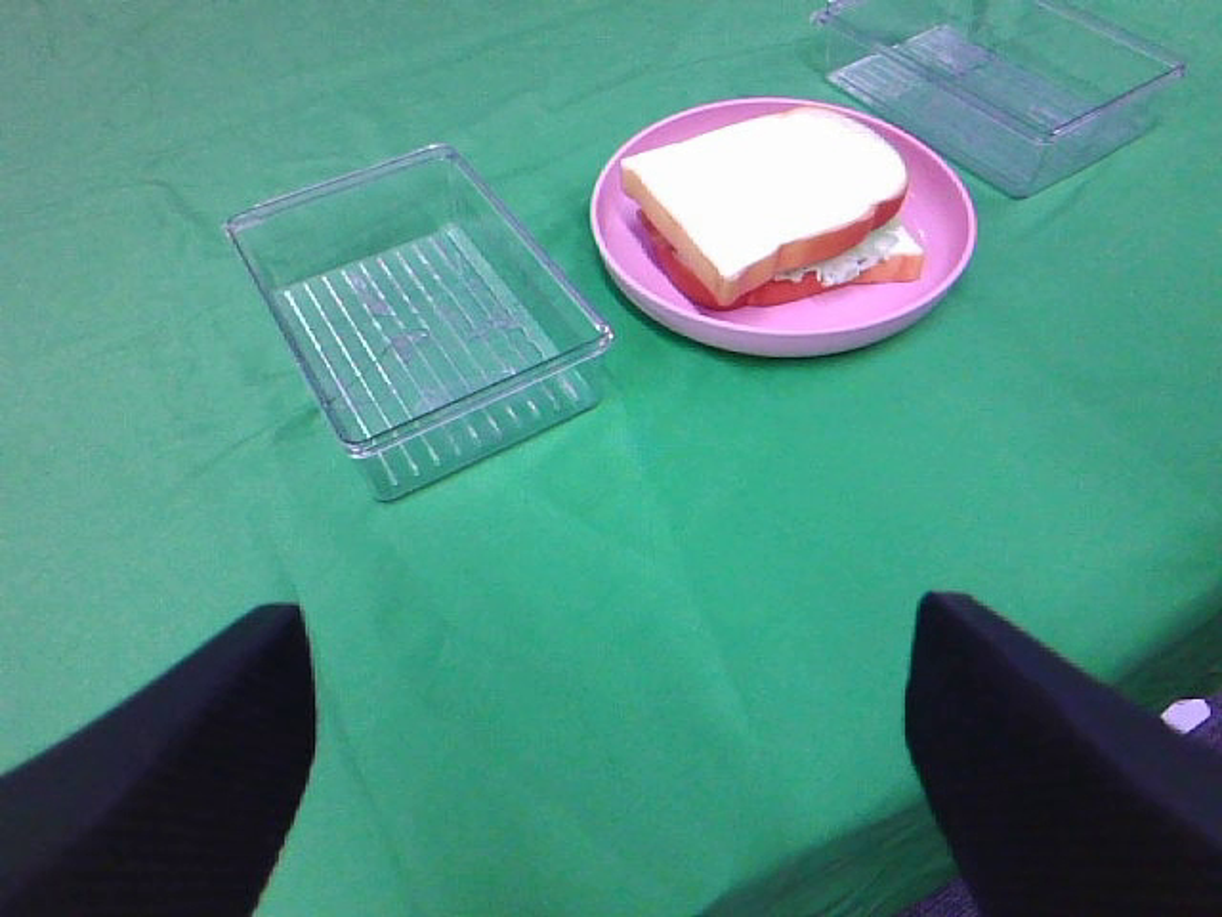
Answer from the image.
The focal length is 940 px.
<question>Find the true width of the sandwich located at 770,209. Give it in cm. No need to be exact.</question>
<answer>I'd say 14 cm.</answer>
